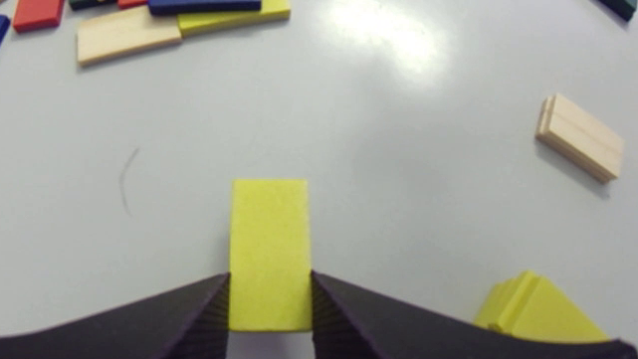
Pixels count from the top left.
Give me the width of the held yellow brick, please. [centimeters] 2.4 cm
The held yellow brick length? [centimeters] 4.6 cm
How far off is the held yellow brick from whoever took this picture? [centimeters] 13.2 cm
